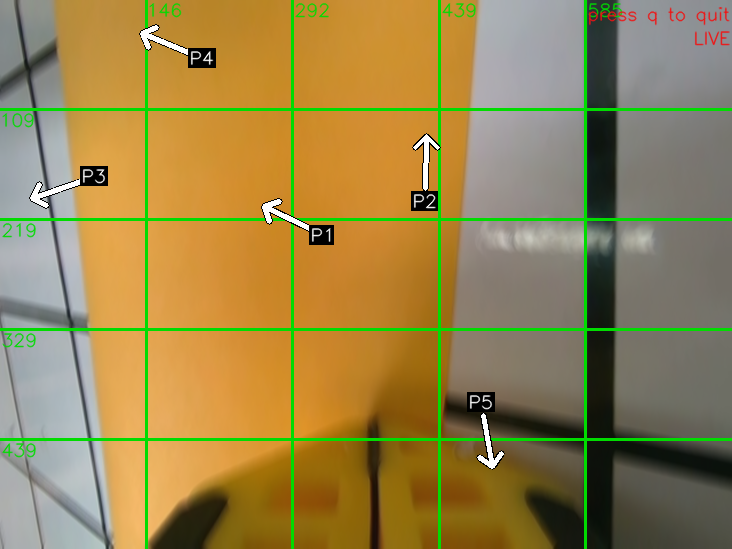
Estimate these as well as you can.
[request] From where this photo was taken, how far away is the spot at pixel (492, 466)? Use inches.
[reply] 2.8
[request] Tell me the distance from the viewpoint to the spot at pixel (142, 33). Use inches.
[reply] 4.8
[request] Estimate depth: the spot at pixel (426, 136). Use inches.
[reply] 3.0
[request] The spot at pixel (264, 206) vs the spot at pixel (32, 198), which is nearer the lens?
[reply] spot at pixel (264, 206)
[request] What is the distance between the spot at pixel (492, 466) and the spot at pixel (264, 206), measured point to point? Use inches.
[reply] 2.8
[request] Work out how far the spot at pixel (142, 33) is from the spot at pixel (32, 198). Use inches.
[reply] 4.4
